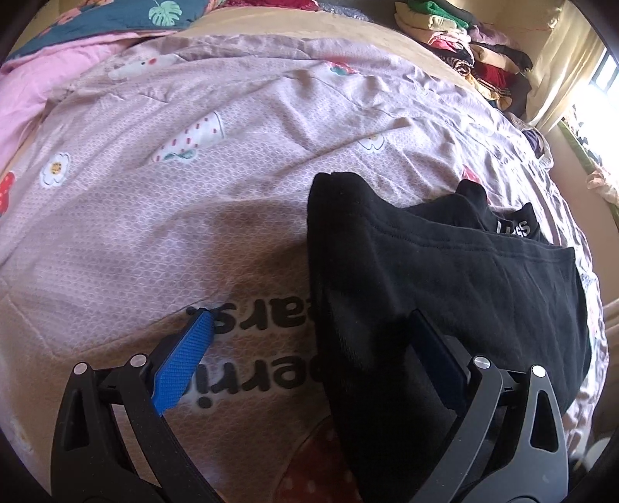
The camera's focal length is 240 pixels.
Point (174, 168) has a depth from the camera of 0.134m.
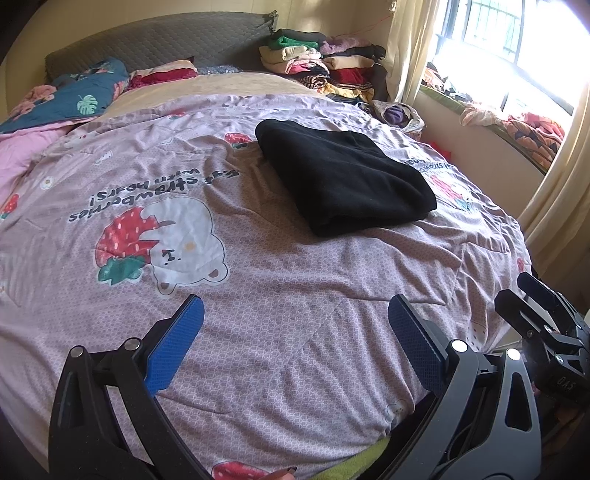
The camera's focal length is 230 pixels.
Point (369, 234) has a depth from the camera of 0.257m.
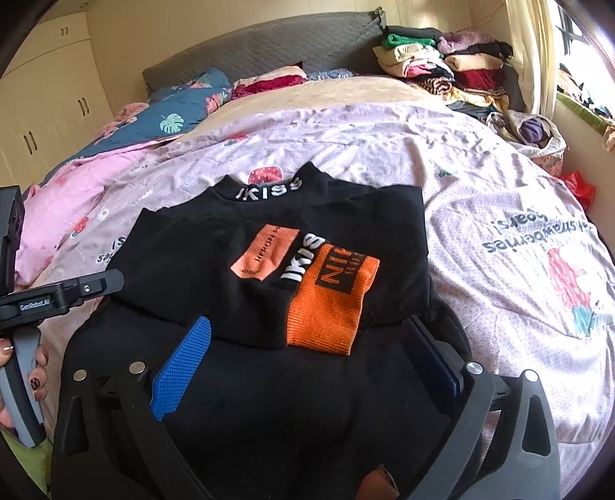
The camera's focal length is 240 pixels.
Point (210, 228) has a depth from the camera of 0.251m.
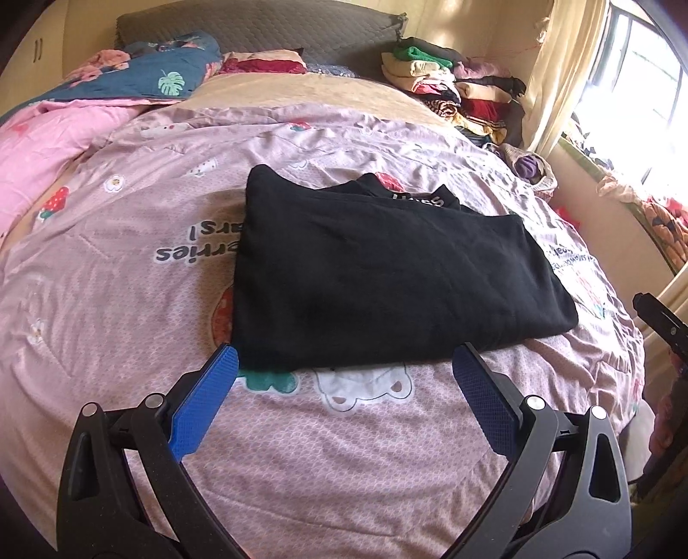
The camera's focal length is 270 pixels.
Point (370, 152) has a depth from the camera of 0.462m.
